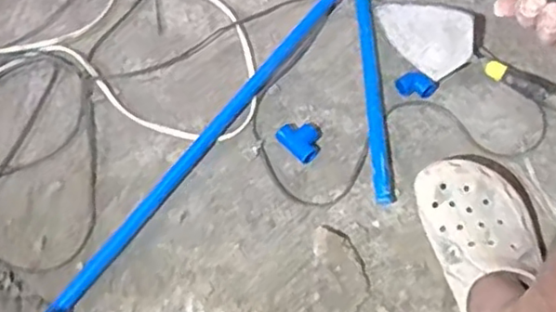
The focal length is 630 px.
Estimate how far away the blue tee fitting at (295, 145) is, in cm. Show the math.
Edges: (275, 135), (321, 135)
Physical size: about 6.3 cm
Apparent size = 321 - 275 = 46 px
Depth = focal length * physical size / apparent size = 630 * 6.3 / 46 = 86.3 cm
